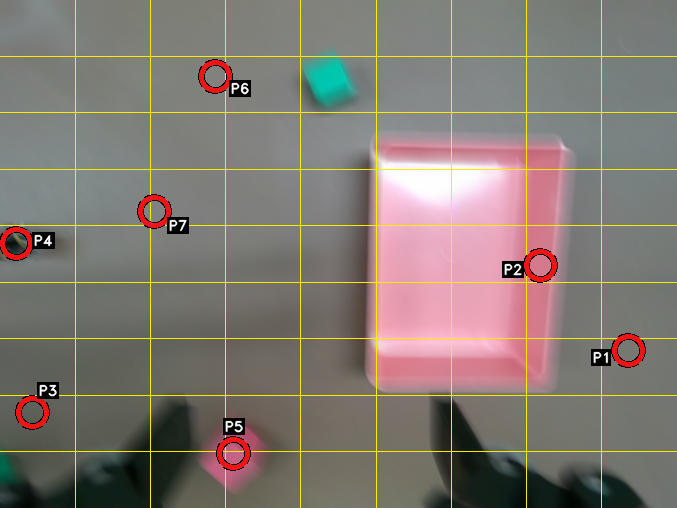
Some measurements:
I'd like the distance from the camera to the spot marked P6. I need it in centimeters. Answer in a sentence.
The spot marked P6 appears at a camera distance of 58.4 centimetres.
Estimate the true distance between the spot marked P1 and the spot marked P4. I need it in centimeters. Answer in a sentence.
The real-world distance between the spot marked P1 and the spot marked P4 is approximately 93.2 centimetres.
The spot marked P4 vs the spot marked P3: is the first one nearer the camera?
yes
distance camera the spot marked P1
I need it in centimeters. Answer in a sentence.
Relative to the camera, the spot marked P1 sits at a depth of 64.6 centimetres.
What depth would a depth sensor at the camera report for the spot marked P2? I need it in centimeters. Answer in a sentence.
The spot marked P2 is at a depth of 56.6 centimetres.
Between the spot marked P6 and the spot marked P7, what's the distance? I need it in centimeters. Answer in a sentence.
Taking depth into account, the spot marked P6 and the spot marked P7 are 21.6 centimetres apart.
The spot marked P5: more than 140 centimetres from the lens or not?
no
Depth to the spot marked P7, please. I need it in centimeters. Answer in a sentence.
The spot marked P7 has a depth from the camera of 61.1 centimetres.
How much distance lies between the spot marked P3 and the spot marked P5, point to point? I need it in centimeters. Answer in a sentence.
Measured in 3D, the distance from the spot marked P3 to the spot marked P5 is 34.7 centimetres.
